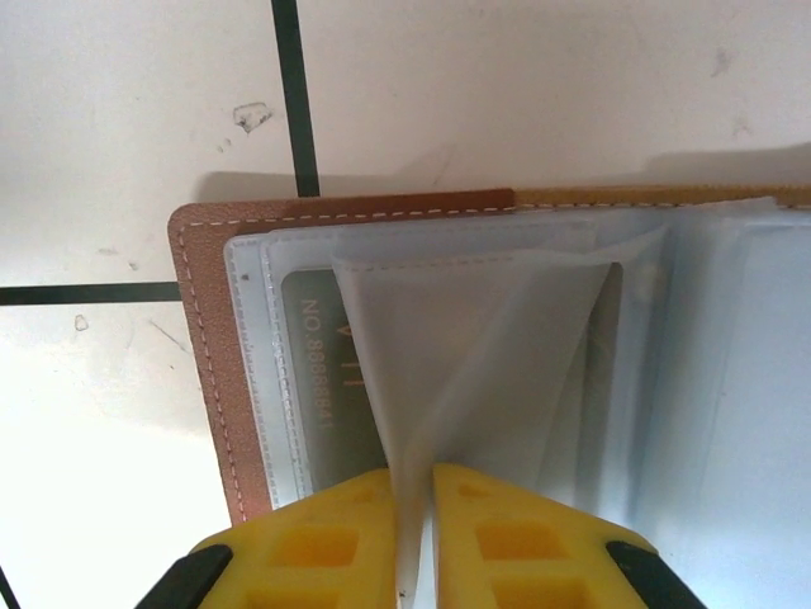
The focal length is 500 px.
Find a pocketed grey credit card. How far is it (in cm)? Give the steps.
Location: (342, 440)
Edges: (295, 383), (360, 371)
Size in the image = sqrt((360 - 295)**2 + (383 - 371)**2) = 66 px
Real size ~ 1.2 cm
Distance = focal length * real size / size in the image = 500 * 1.2 / 66 = 9.1 cm
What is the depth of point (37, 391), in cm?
10.9
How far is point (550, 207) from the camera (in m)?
0.08
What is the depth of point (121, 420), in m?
0.11
